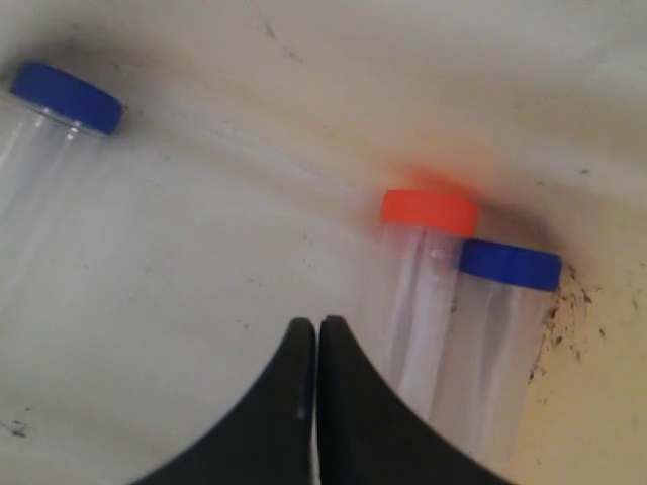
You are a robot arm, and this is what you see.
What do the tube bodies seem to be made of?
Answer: Clear plastic
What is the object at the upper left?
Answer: It is a clear tube with a blue cap.
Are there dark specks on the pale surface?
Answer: Yes, there are
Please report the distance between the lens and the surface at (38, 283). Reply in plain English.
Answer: 0.180 m, roughly.
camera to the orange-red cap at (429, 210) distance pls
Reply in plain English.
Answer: Roughly 0.178 m from the viewpoint.
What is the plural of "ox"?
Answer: Oxen
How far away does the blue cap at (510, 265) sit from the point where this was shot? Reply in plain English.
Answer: About 0.175 m.
